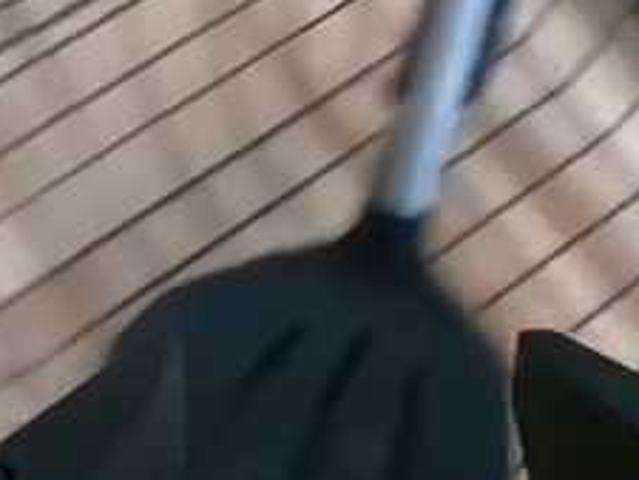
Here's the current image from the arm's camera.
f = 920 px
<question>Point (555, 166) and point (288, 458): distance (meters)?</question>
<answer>around 0.158 metres</answer>
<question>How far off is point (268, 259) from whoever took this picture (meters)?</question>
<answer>around 0.300 metres</answer>
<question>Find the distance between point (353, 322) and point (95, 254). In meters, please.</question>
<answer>around 0.105 metres</answer>
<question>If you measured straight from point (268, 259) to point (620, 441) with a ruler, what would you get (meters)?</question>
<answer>around 0.223 metres</answer>
